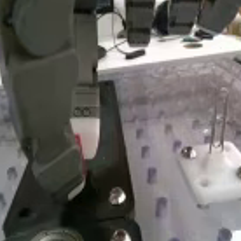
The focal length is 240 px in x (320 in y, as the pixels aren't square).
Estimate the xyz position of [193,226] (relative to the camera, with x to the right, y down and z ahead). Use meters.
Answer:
(0.037, 0.041, 0.121)

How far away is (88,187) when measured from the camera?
0.139 metres

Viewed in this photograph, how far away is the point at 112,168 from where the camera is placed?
15.2cm

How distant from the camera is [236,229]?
0.117 m

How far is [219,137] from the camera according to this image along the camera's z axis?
0.185 m

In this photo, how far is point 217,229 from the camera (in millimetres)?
118

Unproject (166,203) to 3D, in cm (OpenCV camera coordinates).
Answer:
(2.6, 3.6, 13.6)

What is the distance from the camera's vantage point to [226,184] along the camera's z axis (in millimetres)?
133

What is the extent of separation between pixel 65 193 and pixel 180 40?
76.3 centimetres

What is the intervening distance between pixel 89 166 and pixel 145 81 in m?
0.174

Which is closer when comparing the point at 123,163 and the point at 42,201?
the point at 42,201

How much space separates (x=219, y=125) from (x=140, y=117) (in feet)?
0.231

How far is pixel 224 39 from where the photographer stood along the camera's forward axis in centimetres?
77.1

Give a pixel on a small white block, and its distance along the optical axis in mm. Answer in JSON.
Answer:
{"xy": [222, 173], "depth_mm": 139}

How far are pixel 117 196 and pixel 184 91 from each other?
0.170 meters

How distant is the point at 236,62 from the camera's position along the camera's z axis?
33.5cm

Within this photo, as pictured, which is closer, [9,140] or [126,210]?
[126,210]

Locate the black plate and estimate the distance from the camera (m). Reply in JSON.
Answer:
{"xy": [81, 224], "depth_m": 0.118}

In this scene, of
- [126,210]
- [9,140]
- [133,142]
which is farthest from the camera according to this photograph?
[9,140]
